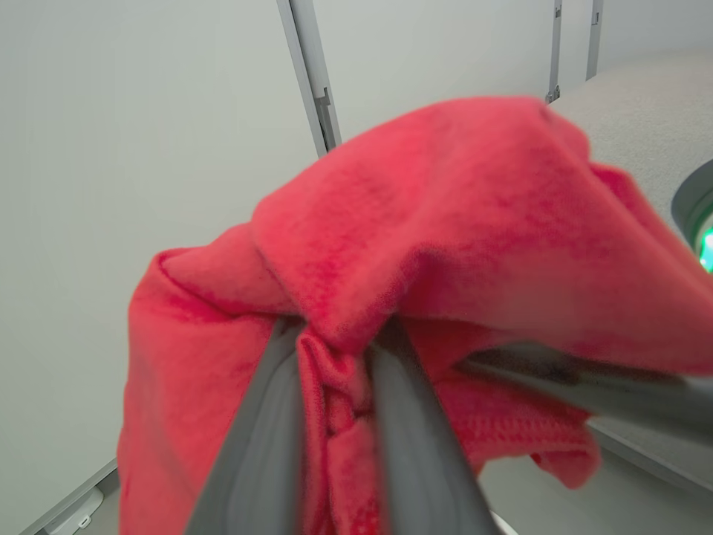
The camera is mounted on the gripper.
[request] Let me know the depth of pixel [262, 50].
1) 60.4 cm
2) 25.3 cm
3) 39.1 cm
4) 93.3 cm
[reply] 1) 60.4 cm
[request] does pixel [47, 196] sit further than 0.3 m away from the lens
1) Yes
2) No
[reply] 1) Yes
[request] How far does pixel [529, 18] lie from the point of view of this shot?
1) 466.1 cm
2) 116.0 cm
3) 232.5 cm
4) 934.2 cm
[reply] 2) 116.0 cm
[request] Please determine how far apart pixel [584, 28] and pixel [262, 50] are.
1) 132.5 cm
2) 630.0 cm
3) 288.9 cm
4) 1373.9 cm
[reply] 1) 132.5 cm
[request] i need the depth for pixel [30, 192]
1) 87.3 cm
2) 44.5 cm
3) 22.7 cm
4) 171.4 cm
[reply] 2) 44.5 cm
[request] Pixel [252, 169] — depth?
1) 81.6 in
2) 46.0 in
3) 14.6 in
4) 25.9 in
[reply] 4) 25.9 in
